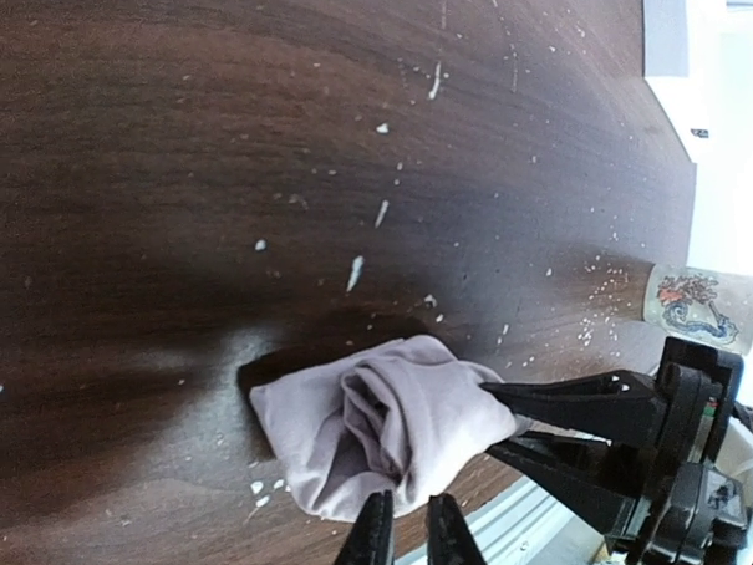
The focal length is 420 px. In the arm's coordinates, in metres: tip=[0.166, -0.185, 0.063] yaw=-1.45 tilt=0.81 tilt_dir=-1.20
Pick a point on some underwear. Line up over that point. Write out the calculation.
Underwear: at (374, 438)
Going straight down, the gripper lands at: (327, 447)
Gap right in the picture: about 0.012 m
Gap up in the picture: about 0.002 m
Picture right, in the arm's axes = (cos(yaw), sin(yaw)) = (cos(-1.45), sin(-1.45)) = (0.121, -0.993)
Picture up, in the arm's axes = (-sin(yaw), cos(yaw)) = (0.993, 0.121)
Move = gap right * picture right + gap up * picture up = 0.012 * (0.121, -0.993) + 0.002 * (0.993, 0.121) = (0.003, -0.012) m
New position = tip + move = (0.166, -0.185) + (0.003, -0.012) = (0.169, -0.197) m
Distance to move = sqrt(0.003^2 + (-0.012)^2) = 0.012 m
Lined up before moving (within 0.02 m)? 0.012 < 0.02, so yes
